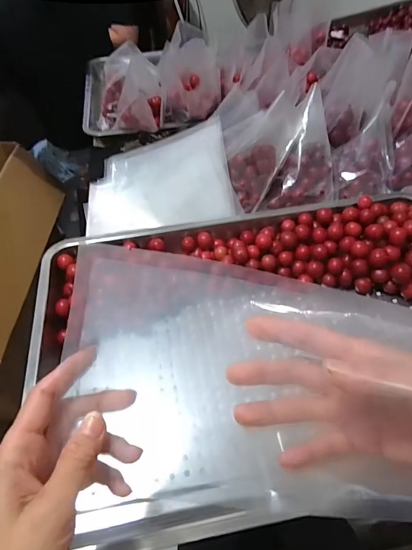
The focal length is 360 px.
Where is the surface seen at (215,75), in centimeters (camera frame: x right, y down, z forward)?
(1.8, -37.0, 67.5)

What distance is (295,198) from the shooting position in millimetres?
601

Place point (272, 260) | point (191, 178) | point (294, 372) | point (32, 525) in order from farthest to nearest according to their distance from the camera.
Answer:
point (191, 178) → point (272, 260) → point (294, 372) → point (32, 525)

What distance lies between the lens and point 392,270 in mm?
499

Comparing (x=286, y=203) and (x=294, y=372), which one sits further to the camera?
(x=286, y=203)

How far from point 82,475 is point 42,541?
0.034 meters

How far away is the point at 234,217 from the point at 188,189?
99mm

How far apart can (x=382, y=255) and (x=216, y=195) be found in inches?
10.27

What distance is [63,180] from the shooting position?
125.3cm

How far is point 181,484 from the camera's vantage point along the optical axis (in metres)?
0.518

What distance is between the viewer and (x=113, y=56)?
2.388 feet

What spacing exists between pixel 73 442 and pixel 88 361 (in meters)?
0.053

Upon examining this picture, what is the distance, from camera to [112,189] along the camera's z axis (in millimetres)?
670

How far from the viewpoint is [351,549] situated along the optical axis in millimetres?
552

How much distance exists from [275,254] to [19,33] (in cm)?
108.4

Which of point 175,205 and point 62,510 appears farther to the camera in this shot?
point 175,205

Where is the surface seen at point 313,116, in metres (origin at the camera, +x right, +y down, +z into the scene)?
(0.181, -0.266, 0.611)

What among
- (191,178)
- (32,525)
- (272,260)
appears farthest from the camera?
(191,178)

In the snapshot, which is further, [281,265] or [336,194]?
[336,194]

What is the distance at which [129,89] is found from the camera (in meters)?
0.656

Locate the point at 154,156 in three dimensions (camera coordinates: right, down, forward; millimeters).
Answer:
(-91, -208, 638)

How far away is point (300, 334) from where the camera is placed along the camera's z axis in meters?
0.235

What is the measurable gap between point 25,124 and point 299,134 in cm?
106.6
